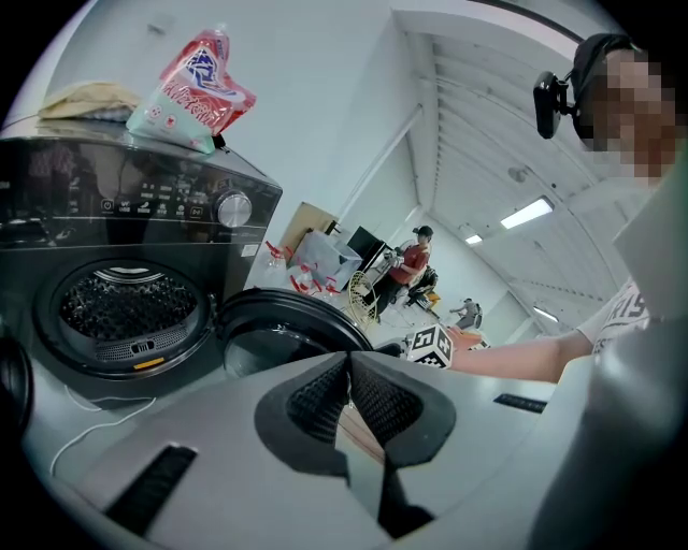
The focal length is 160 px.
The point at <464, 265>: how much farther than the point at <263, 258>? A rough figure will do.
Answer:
Roughly 3652 millimeters.
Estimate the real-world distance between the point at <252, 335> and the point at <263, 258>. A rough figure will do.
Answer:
Approximately 745 millimeters.
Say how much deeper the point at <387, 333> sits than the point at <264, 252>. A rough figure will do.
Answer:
My estimate is 1489 millimeters.
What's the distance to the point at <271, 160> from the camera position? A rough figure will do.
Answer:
It's about 835 millimeters away.
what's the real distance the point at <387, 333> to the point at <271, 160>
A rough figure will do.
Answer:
About 2595 millimeters.
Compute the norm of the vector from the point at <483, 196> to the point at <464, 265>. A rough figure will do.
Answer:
About 2966 millimeters, straight-line.
